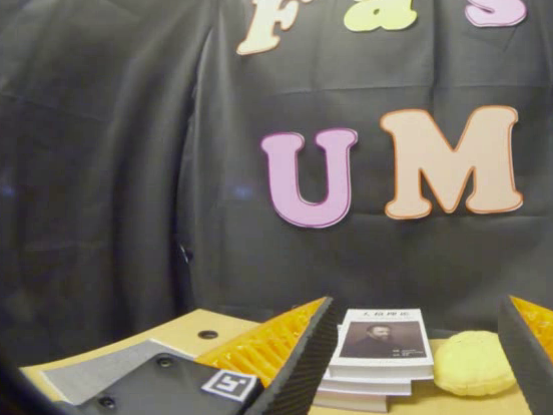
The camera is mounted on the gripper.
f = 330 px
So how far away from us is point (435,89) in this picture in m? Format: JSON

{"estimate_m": 0.748}

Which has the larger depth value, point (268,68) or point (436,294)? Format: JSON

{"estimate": "point (268,68)"}

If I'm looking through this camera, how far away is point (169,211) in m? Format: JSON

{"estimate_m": 1.073}

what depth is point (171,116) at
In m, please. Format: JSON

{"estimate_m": 1.077}

